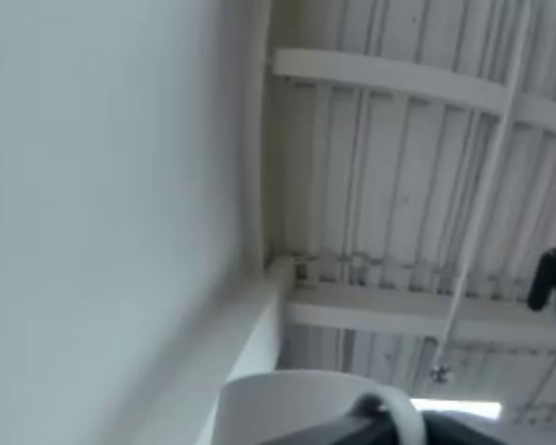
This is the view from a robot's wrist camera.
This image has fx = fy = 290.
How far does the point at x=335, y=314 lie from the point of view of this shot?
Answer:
~180.3 centimetres.
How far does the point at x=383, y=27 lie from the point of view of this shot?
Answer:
~144.1 centimetres.
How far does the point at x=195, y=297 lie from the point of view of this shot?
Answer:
~130.8 centimetres.
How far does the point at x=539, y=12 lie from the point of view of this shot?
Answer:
~107.2 centimetres.
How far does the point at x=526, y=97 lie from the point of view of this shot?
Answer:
~111.5 centimetres.
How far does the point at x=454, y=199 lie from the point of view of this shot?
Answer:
~158.9 centimetres.
